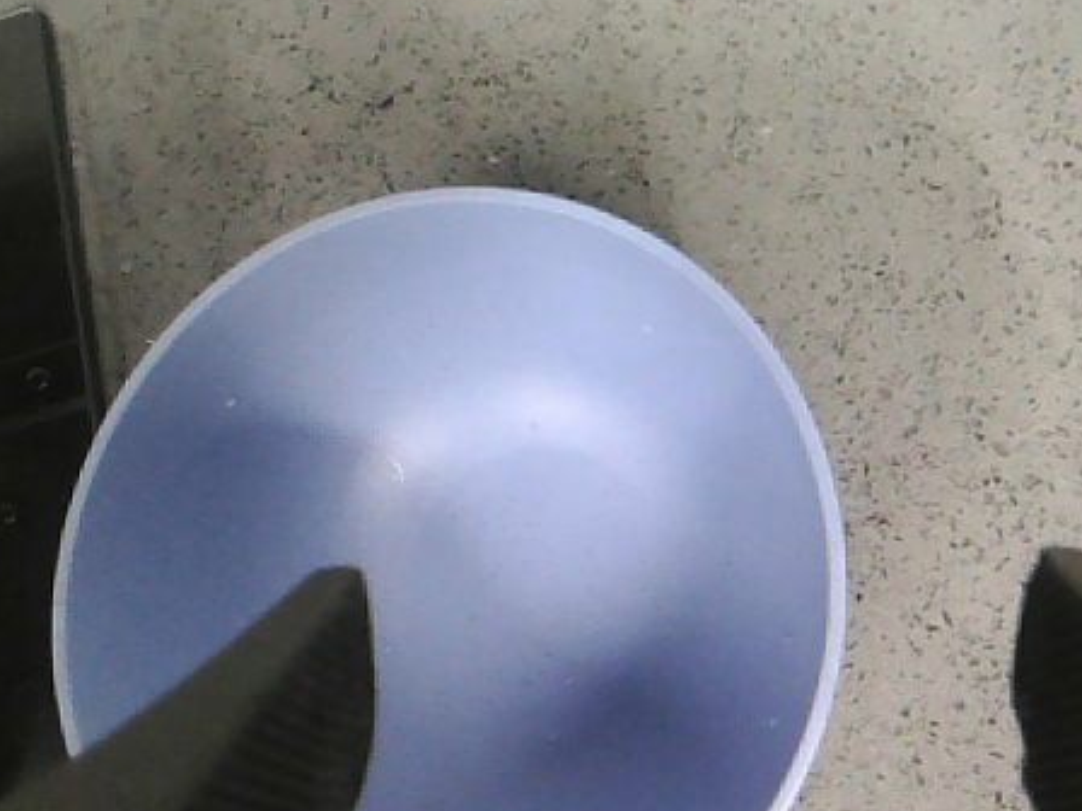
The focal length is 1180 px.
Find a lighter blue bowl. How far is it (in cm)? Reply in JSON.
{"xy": [484, 397], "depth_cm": 28.7}
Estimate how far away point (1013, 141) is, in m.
0.296
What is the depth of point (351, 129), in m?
0.323
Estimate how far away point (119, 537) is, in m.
0.240
